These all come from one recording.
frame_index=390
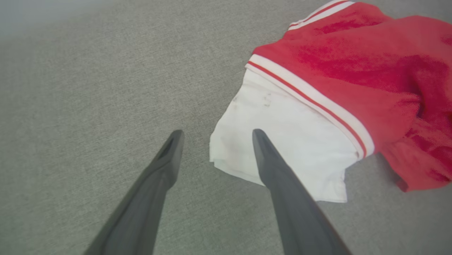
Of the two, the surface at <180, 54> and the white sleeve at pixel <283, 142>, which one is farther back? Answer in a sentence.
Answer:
The surface at <180, 54> is more distant.
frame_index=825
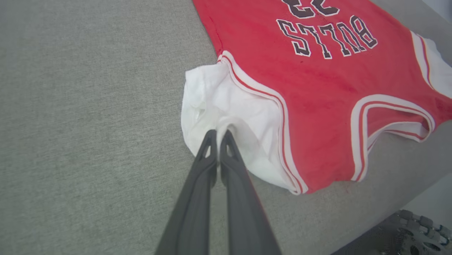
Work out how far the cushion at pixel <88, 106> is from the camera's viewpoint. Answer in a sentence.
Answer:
The camera is 15.6 cm from the cushion at pixel <88, 106>.
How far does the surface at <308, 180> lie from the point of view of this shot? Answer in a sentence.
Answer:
I'd estimate 15.7 cm.
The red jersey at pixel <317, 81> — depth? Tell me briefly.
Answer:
20.3 cm or so.
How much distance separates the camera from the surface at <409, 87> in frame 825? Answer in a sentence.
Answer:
The surface at <409, 87> in frame 825 sits about 22.8 cm away.
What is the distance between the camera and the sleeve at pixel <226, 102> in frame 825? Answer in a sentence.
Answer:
I'd say 16.8 cm.
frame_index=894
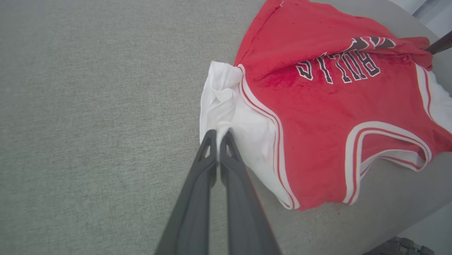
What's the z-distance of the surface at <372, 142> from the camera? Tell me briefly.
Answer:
About 20.4 cm.
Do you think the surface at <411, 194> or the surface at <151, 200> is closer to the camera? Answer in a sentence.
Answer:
I'd say the surface at <151, 200>.
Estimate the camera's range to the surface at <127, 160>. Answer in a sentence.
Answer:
I'd say 16.2 cm.
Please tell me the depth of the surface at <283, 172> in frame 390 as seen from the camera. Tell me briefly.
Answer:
Approximately 7.4 cm.
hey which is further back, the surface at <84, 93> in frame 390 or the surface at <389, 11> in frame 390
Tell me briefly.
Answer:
The surface at <389, 11> in frame 390.
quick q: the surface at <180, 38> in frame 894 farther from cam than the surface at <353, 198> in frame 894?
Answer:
yes
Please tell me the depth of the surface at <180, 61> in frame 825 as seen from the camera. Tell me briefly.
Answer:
Looks like 19.0 cm.
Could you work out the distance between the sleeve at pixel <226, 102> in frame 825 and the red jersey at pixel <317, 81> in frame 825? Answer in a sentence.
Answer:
It comes to 11.8 cm.
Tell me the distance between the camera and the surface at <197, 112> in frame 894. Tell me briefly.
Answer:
Estimated at 19.1 cm.
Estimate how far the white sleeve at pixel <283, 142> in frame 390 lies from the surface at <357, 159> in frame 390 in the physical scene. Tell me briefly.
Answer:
Looks like 7.1 cm.
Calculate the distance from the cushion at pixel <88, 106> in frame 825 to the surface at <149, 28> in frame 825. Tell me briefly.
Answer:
Somewhere around 11.6 cm.
